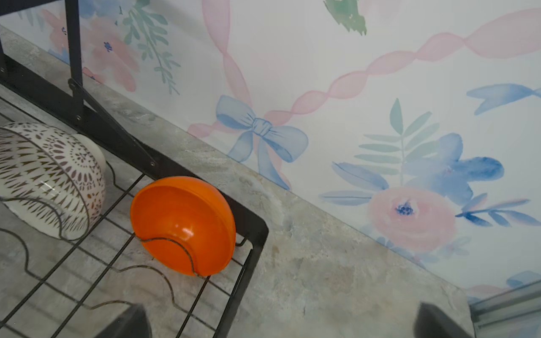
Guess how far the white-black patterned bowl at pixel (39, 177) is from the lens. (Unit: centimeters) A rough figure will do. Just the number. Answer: 30
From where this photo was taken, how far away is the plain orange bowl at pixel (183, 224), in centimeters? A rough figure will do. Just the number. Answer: 32
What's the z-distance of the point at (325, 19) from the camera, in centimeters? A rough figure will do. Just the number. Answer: 30
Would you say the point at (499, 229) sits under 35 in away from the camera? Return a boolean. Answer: true
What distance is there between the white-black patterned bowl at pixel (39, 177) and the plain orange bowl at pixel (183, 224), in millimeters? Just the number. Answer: 149
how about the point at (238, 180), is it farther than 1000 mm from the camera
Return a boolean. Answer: false
